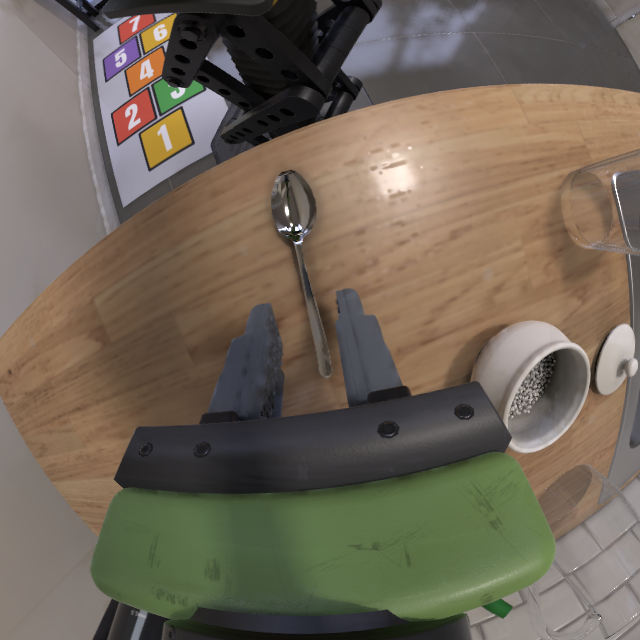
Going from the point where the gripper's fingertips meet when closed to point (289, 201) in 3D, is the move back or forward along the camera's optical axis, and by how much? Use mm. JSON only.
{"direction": "forward", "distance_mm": 23}

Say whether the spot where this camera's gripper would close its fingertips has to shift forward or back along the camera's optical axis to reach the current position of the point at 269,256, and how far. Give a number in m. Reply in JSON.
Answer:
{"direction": "forward", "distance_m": 0.033}

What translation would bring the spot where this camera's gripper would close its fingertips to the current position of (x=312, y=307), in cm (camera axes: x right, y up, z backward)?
(0.2, 0.8, -3.1)

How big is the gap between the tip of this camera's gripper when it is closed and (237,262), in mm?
70

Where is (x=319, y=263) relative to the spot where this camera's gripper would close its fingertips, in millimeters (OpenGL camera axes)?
(6, 36, -34)

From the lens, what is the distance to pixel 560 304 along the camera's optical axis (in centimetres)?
18.9

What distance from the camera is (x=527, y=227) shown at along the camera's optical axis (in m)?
0.177

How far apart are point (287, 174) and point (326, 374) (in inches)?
5.31

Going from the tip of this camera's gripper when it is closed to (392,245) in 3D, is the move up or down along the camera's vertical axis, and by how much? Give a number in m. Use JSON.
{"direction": "up", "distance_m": 0.048}

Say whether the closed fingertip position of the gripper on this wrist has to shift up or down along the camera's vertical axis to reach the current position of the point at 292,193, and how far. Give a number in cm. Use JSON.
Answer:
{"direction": "up", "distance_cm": 8.0}

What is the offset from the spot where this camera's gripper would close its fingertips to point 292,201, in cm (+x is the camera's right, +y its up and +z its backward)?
(-1.1, 7.5, -2.3)

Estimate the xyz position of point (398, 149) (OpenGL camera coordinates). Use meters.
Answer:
(0.052, 0.114, -0.168)

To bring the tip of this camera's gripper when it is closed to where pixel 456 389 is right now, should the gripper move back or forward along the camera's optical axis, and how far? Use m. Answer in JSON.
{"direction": "back", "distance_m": 0.090}

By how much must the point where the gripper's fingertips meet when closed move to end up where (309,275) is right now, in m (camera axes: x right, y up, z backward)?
(-0.001, 0.029, -0.035)

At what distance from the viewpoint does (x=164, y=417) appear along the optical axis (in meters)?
0.216

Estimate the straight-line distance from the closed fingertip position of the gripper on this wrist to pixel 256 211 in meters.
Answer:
0.083

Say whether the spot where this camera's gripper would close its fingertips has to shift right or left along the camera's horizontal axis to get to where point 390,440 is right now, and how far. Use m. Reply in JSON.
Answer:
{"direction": "right", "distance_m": 0.021}

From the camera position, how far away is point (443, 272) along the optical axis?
0.186 metres
